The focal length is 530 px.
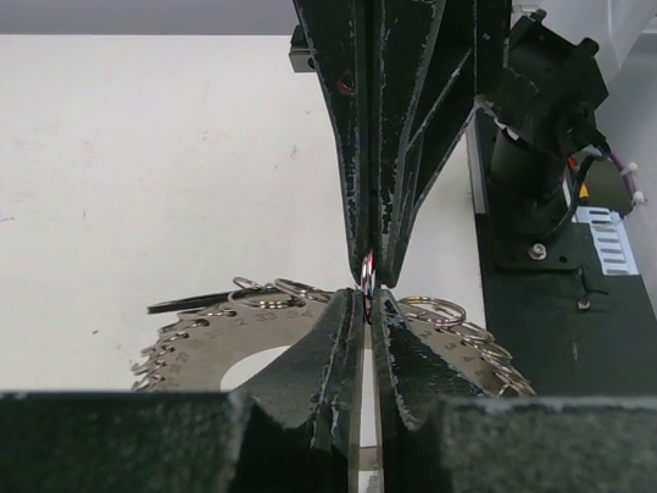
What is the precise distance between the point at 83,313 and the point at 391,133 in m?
0.353

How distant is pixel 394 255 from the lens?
156mm

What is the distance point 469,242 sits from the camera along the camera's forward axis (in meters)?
0.436

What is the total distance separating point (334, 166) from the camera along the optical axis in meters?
0.494

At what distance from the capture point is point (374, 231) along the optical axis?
150mm

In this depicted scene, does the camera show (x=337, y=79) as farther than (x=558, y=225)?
No

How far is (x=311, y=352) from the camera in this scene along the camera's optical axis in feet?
0.319

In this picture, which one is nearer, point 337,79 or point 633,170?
point 337,79

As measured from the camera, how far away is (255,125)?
1.754ft

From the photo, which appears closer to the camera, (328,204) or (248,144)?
(328,204)

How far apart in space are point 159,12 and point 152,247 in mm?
362

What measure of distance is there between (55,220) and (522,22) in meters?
0.415

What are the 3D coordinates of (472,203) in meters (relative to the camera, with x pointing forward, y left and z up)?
(0.460, -0.128, 0.038)

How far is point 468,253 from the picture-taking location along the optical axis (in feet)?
1.409

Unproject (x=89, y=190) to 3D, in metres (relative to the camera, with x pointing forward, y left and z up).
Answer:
(0.496, 0.215, 0.050)

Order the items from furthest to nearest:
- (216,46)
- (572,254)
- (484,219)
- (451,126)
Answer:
(216,46)
(484,219)
(572,254)
(451,126)

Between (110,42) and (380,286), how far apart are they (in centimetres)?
61.1

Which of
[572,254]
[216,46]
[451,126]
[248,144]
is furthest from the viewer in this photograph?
[216,46]

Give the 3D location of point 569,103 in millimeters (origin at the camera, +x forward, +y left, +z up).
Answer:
(358, -171, 101)

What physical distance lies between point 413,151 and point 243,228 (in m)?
0.313

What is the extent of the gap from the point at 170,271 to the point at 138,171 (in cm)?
12.4

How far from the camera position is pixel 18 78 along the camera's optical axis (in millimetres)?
607

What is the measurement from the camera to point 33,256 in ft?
1.493
